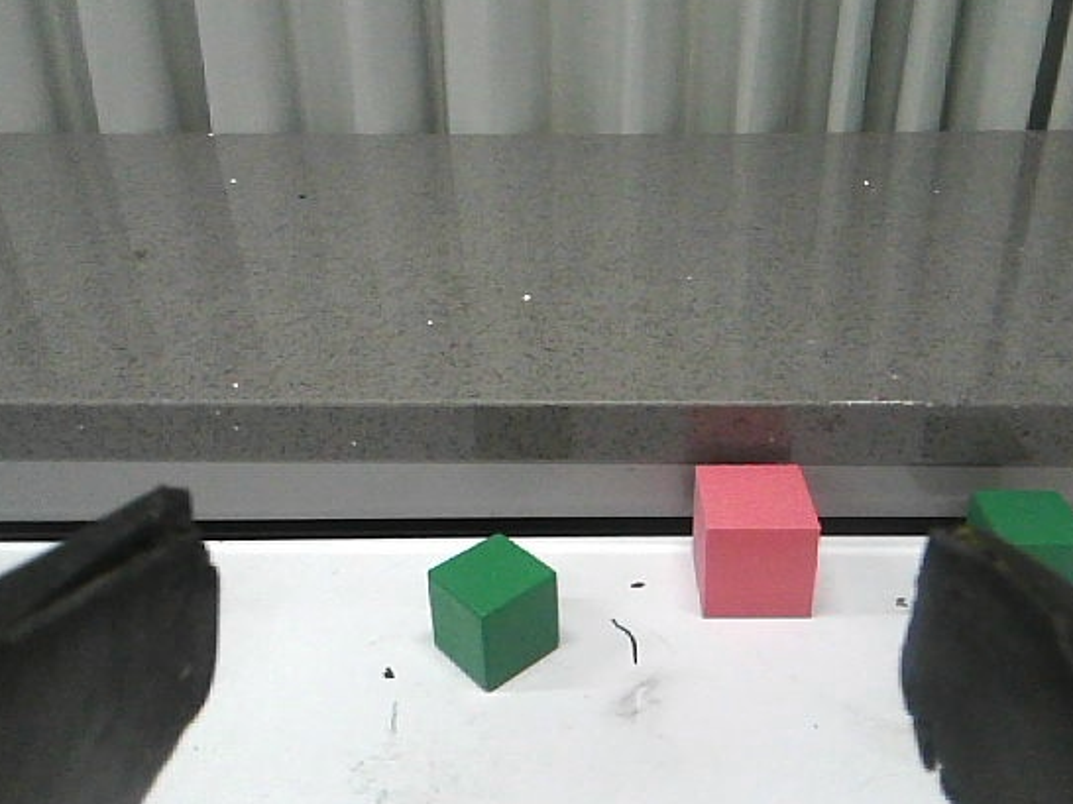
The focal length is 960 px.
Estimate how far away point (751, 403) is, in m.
0.547
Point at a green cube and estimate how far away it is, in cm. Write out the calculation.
Location: (494, 594)
Endpoints: (437, 645), (552, 570)
Size in pixels = √((552 − 437)² + (645 − 570)²) = 137 px
True size ≈ 7.4 cm
Depth = focal length × true size ÷ size in pixels = 960 × 7.4 ÷ 137 = 51.9 cm
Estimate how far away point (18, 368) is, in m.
0.593
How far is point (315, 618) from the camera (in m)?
0.529
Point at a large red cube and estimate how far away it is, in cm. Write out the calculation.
Location: (755, 521)
Endpoints: (757, 466), (757, 616)
Size in pixels = 616 − 466 = 150 px
True size ≈ 8.1 cm
Depth = focal length × true size ÷ size in pixels = 960 × 8.1 ÷ 150 = 51.8 cm
